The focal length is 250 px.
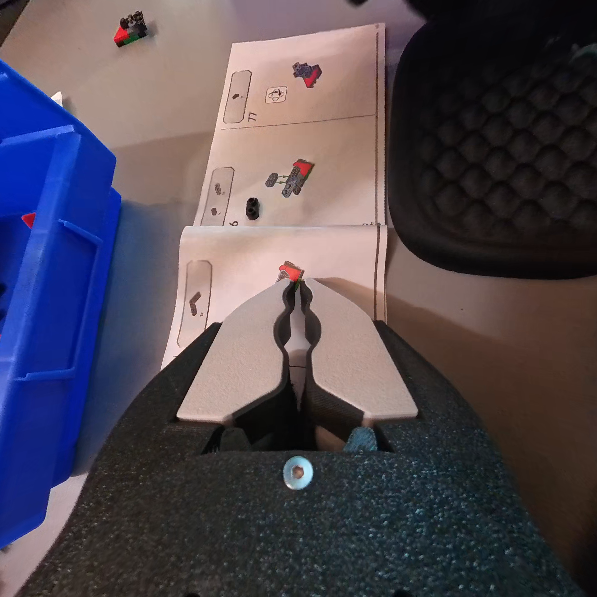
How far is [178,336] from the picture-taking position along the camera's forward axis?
6.13 inches

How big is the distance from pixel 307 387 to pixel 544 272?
5.41 inches

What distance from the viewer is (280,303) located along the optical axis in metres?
0.11

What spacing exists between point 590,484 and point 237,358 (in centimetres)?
15.8

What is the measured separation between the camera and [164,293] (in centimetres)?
16.7

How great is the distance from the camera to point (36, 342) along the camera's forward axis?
11.7cm

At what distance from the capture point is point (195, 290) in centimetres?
16.1

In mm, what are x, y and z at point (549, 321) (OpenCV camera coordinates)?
(126, 12, 126)

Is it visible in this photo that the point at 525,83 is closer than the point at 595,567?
No

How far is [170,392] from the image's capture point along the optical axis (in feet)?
0.23

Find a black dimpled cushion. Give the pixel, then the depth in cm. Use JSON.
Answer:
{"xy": [500, 145], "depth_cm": 13.5}

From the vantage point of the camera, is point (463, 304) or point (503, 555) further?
point (463, 304)

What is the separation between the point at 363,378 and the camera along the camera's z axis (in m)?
0.07

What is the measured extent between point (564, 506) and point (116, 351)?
243mm

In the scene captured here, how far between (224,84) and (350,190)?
0.502 feet

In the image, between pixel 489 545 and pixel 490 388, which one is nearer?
pixel 489 545

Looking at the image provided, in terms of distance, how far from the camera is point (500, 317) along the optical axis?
5.12 inches

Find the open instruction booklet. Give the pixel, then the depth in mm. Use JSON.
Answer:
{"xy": [323, 135], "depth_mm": 179}

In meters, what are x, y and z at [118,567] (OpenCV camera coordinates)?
(-0.028, 0.042, 0.039)
